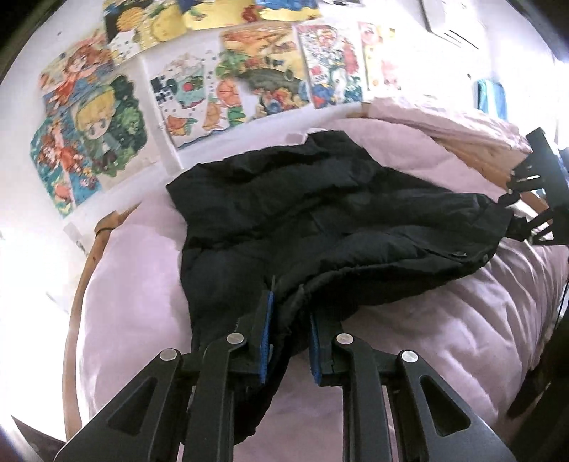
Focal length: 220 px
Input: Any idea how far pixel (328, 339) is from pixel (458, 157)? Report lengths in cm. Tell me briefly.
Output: The distance of pixel (328, 339) from pixel (458, 157) is about 68.1 cm.
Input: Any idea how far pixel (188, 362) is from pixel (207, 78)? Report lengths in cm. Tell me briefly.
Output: The distance of pixel (188, 362) from pixel (207, 78) is about 75.8 cm.
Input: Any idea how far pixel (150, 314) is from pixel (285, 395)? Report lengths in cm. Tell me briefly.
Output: The distance of pixel (150, 314) from pixel (285, 395) is about 20.4 cm.
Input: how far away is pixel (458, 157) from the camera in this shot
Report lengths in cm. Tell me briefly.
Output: From where the picture was taken, pixel (458, 157) is about 45.2 cm away.
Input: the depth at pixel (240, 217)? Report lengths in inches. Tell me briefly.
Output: Pixel (240, 217) appears at a camera distance of 15.7 in.
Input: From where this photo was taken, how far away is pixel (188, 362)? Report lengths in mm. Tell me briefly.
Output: Pixel (188, 362) has a depth from the camera of 64 mm.
